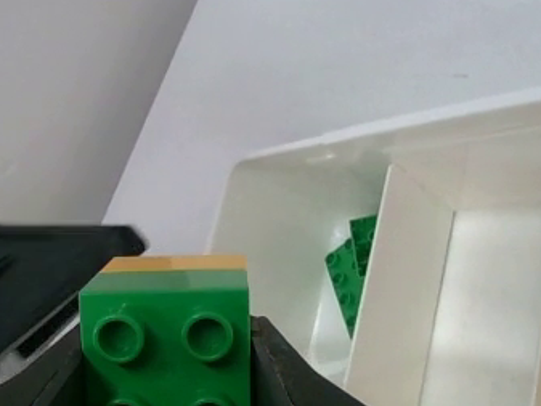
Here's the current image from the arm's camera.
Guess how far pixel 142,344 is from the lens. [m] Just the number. 0.113
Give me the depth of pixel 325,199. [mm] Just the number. 401
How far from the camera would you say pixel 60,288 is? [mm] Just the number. 209
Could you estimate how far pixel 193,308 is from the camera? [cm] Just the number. 11.7
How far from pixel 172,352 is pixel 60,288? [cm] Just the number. 10.7
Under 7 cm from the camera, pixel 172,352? no
